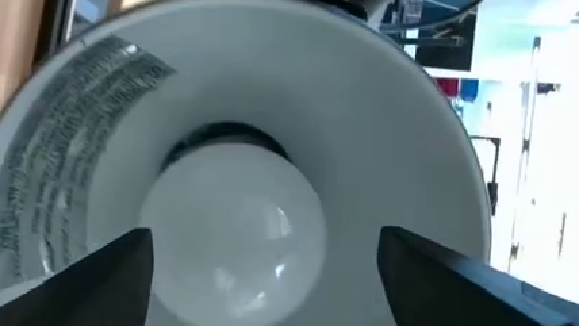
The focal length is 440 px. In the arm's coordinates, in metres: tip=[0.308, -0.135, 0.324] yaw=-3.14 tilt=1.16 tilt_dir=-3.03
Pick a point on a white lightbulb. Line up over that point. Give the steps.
White lightbulb: pixel (241, 244)
Where the gripper would land: (54, 205)
Error right in the picture ≈ 0.042 m
Error up in the picture ≈ -0.021 m
Picture right, in the arm's axes = (cos(yaw), sin(yaw)) = (cos(-3.14), sin(-3.14)) = (-1.000, -0.002)
Picture up, in the arm's axes = (-sin(yaw), cos(yaw)) = (0.002, -1.000)
Move = error right · picture right + error up · picture up = 0.042 · (-1.000, -0.002) + (-0.021) · (0.002, -1.000) = (-0.042, 0.021) m
Target = tip + move = (0.308, -0.135) + (-0.042, 0.021) = (0.266, -0.114) m
Distance to move = √((-0.042)² + 0.021²) = 0.047 m
Lined up before moving (within 0.02 m)? 0.047 ≥ 0.02, so no
